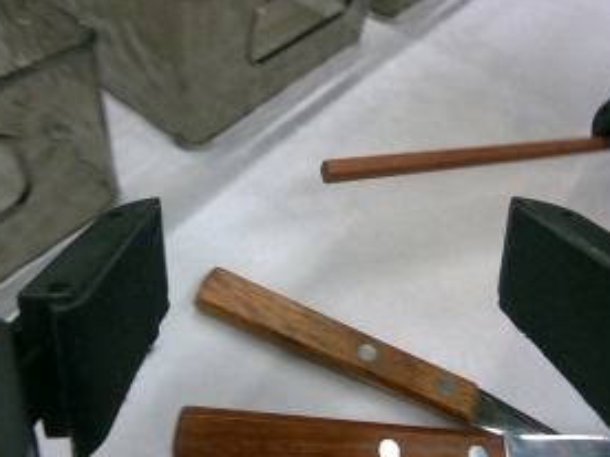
The length of the wooden knife handle seen at (255, 307) is about ten centimetres.
From the viewpoint of this photo, the wooden knife handle seen at (255, 307) is sixteen centimetres away.
